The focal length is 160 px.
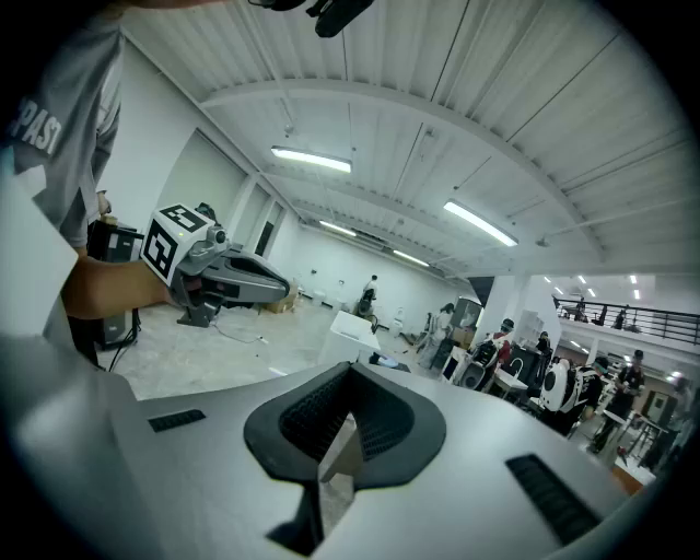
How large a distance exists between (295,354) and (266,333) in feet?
2.09

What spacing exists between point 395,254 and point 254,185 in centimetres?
397.2

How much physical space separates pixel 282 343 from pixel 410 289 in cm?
380.2

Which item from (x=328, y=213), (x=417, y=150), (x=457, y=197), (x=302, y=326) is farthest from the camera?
(x=328, y=213)

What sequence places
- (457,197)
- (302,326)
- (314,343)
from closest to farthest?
1. (457,197)
2. (314,343)
3. (302,326)

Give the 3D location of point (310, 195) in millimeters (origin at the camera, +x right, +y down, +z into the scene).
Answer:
(-995, -2085, 3643)

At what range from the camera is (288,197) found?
393.9cm

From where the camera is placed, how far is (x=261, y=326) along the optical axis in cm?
249.5

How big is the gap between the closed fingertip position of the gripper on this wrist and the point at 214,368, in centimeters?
190.3

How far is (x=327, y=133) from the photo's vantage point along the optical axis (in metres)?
1.59

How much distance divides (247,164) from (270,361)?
11.413ft

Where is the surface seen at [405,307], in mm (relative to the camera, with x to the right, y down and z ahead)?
(1604, 780, 4765)

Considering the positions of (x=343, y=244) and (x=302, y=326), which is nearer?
(x=302, y=326)

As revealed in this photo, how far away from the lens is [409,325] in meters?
4.76

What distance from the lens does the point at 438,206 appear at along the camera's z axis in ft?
7.45

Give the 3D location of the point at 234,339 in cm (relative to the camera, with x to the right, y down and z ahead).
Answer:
(-151.3, 74.9, 181.3)

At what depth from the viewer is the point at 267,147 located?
208.9 centimetres

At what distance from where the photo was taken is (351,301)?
4800 mm

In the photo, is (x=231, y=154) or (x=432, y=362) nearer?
(x=231, y=154)

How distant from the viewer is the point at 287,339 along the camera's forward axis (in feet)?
8.02

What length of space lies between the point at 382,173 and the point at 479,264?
336.3cm

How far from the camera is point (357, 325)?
3.37m

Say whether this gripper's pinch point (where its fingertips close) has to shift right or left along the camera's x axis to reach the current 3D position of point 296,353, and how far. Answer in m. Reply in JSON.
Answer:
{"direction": "left", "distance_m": 0.771}

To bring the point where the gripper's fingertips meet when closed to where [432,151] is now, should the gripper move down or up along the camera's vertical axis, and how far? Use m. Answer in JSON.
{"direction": "up", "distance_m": 1.405}

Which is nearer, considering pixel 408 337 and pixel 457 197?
pixel 457 197

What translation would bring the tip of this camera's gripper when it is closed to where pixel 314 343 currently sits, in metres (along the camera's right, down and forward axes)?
(-0.629, 1.017, 2.596)

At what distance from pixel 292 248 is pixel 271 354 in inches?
143.48
